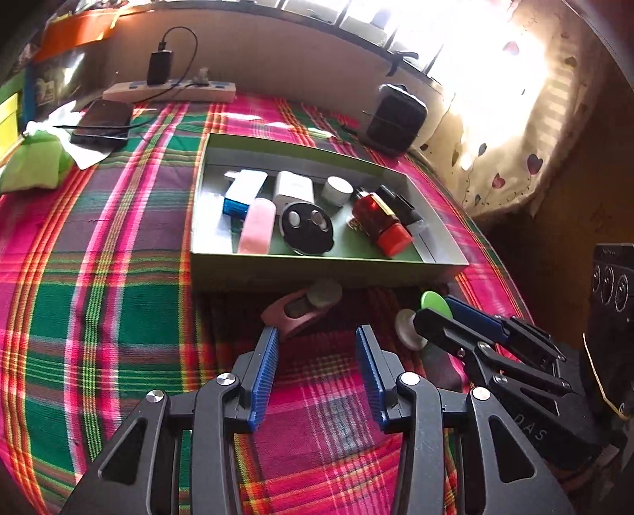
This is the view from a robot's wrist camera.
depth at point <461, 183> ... 0.559 meters
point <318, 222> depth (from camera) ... 0.174 meters
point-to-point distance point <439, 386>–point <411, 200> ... 0.216 meters
